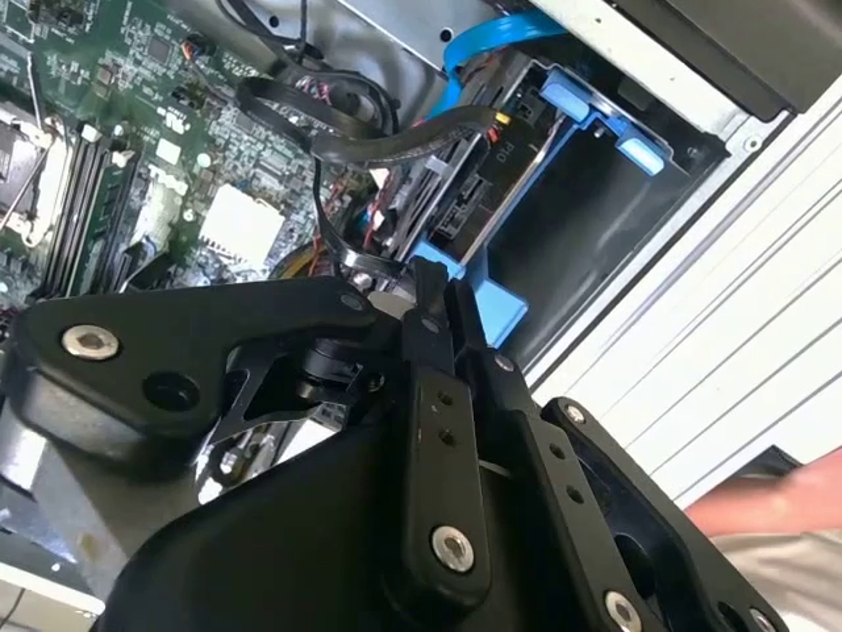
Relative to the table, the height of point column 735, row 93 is 15.7 centimeters.
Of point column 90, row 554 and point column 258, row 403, point column 90, row 554 is higher.
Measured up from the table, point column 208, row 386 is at 26.9 centimeters.
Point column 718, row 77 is 15.6 centimeters above the table.
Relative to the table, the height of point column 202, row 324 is 25.6 centimeters.
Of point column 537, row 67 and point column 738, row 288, point column 537, row 67 is higher.
